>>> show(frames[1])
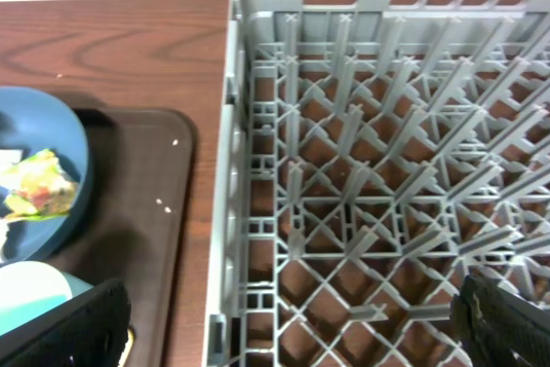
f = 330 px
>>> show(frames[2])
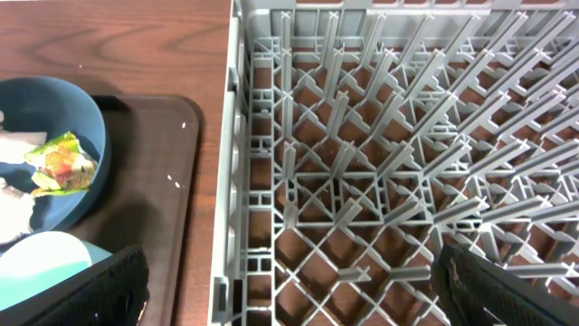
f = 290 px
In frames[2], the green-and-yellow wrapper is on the left.
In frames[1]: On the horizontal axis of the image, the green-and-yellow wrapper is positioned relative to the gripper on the left.
